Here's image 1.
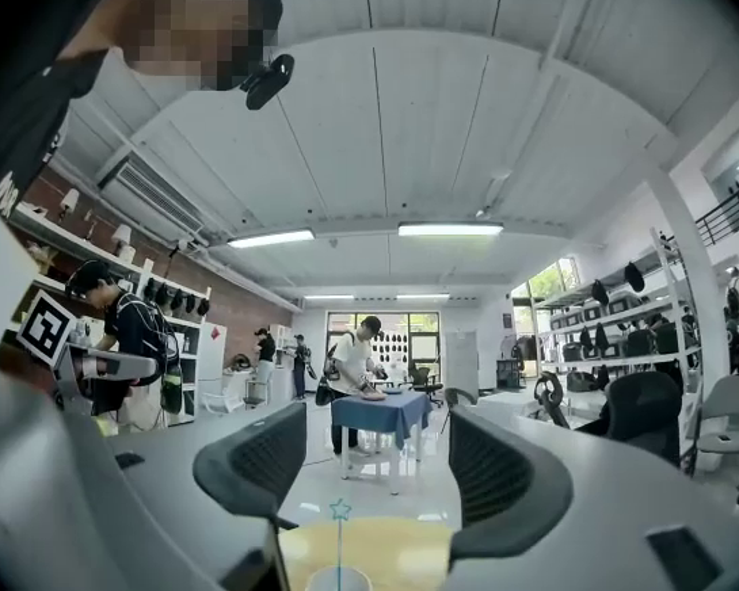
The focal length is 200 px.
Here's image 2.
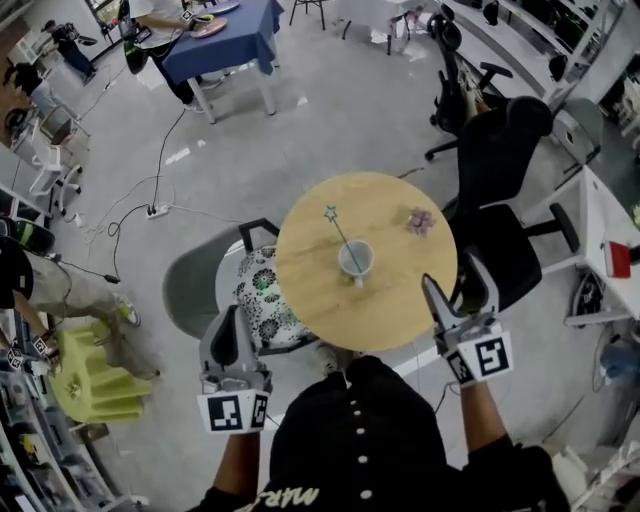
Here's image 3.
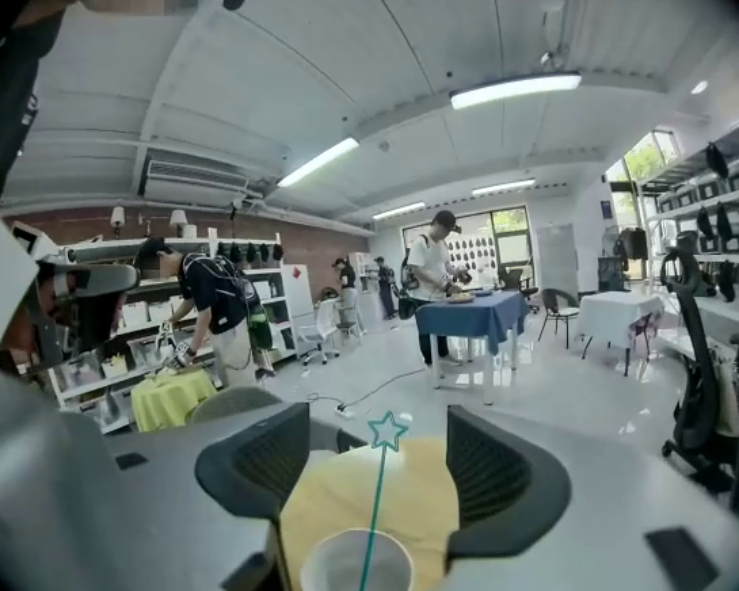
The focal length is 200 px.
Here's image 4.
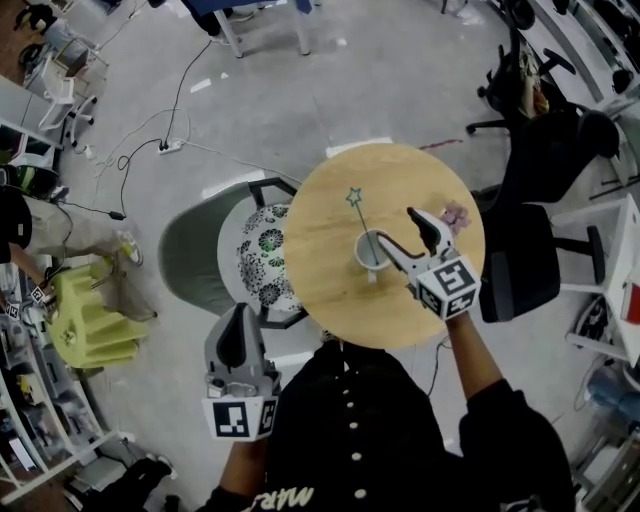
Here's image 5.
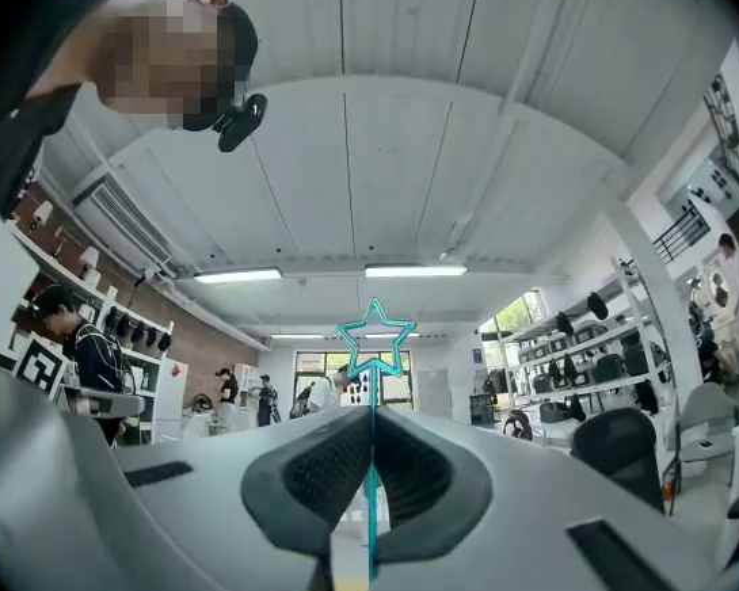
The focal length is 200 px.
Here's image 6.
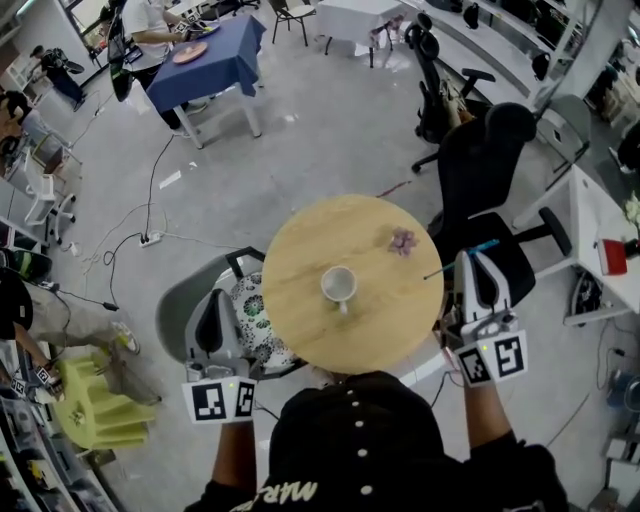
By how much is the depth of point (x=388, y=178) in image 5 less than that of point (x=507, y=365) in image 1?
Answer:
3.37 m
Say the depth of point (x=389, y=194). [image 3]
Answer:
~4.05 m
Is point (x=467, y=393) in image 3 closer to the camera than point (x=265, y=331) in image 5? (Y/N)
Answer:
Y
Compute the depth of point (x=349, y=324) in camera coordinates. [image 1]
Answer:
~6.20 m
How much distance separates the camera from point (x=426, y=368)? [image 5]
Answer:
~5.60 m
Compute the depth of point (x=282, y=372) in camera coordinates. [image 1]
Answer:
~4.61 m
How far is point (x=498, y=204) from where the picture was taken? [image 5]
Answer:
~1.85 m
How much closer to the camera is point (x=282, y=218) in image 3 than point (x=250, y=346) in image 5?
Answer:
1.64 m
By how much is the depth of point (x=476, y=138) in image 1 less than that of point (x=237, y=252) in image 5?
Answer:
1.11 m
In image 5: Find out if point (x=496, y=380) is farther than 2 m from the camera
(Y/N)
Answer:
Y
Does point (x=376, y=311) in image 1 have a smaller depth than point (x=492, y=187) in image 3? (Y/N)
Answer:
N
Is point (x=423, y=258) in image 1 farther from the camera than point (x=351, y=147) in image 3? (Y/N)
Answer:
Y
